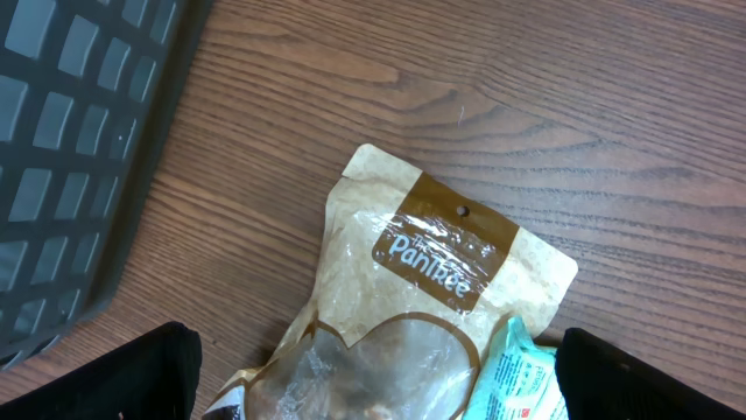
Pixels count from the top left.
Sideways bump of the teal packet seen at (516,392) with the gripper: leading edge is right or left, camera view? right
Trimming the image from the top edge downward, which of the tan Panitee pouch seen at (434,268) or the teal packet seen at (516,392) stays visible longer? the teal packet
